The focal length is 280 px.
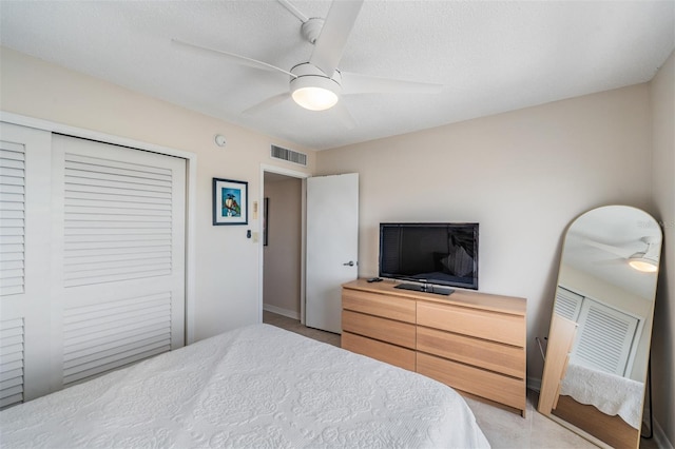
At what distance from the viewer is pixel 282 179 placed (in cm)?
436

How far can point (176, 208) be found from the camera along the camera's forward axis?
2.52 metres

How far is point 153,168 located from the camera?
2.37m

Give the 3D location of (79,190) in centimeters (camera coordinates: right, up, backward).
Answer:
(-183, 24, -200)

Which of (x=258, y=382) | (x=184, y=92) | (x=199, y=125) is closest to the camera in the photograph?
(x=258, y=382)

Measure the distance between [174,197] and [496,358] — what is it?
2.96 meters

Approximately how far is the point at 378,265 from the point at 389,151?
133 cm

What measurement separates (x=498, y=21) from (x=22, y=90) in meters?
2.81

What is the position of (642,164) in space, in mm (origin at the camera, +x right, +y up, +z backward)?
(2223, 434, -2053)

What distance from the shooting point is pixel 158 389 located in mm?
1302

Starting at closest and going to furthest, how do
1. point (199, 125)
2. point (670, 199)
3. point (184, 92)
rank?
point (670, 199) < point (184, 92) < point (199, 125)

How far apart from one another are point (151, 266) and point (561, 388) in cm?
331

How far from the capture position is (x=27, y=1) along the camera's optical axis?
1.36m

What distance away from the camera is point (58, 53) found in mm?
1763

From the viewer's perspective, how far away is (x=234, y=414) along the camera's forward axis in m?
1.15

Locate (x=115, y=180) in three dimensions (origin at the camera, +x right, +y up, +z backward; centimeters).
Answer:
(-171, 34, -217)

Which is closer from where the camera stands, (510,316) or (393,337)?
(510,316)

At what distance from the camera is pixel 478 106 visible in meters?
2.46

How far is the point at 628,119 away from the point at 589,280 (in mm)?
1231

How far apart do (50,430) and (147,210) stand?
1.66 meters

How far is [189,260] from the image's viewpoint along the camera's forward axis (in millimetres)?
2557

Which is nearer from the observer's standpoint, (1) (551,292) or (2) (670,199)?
(2) (670,199)

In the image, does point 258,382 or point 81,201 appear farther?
point 81,201
